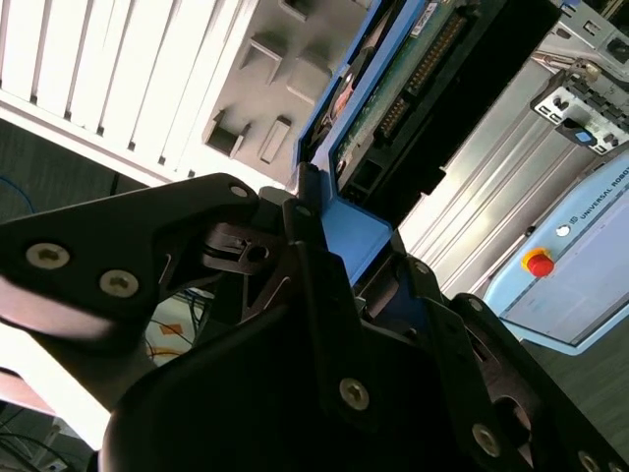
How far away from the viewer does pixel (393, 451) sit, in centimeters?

6.6

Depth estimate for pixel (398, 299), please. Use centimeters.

12.1

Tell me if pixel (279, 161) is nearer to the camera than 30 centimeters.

no

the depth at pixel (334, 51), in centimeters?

41.8

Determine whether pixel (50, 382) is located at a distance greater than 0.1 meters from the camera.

no

